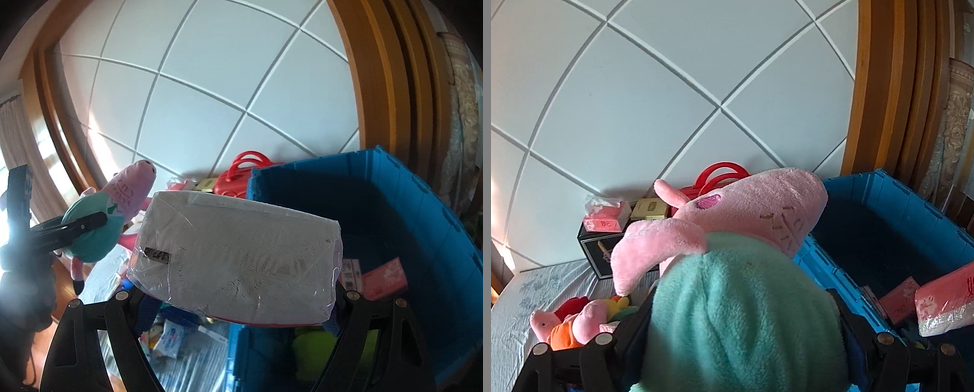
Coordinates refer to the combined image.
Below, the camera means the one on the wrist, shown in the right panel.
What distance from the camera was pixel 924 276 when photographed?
461 mm

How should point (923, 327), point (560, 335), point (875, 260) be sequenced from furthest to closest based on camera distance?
1. point (875, 260)
2. point (560, 335)
3. point (923, 327)

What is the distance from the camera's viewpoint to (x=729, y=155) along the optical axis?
2.460 ft

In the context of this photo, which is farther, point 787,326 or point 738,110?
point 738,110

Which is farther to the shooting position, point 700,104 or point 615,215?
point 700,104

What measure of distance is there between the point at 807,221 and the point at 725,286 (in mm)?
68

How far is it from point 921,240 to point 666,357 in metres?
0.66

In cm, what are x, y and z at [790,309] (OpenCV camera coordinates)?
(2.1, 4.2, 8.0)

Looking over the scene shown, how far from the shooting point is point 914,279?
1.566 feet

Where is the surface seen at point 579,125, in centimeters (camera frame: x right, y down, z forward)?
(-42.9, -21.5, 55.8)

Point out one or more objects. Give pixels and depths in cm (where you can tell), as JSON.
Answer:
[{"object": "red bag", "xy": [715, 178], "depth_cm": 58.7}, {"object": "black box", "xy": [599, 247], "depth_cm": 60.2}, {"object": "smaller pink plush", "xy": [567, 326], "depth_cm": 37.6}, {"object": "pink tissue pack", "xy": [969, 290]}, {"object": "pink packet", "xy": [899, 298], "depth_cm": 46.6}, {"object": "blue container", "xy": [899, 217], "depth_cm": 55.1}]

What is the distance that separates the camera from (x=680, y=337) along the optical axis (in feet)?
0.24

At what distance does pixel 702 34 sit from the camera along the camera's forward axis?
21.42 inches

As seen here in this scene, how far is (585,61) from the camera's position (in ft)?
1.58

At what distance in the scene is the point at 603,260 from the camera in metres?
0.63

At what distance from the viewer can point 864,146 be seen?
733 mm

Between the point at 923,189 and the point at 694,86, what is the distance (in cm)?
107.3

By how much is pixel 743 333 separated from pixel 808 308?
2.9 centimetres
